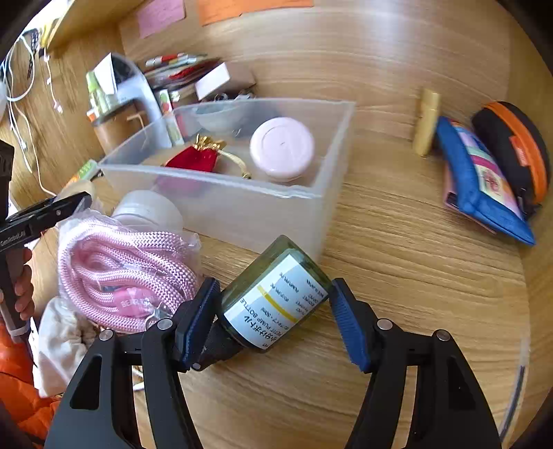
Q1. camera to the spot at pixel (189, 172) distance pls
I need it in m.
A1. 0.123 m

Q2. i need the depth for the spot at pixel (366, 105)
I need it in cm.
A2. 26.9 cm

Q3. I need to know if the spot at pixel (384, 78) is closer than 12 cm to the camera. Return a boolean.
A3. false

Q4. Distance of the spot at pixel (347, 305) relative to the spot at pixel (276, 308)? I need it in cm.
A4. 3.2 cm

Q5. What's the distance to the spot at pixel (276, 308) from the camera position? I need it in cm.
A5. 9.0 cm

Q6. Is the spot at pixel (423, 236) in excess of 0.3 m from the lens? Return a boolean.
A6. false

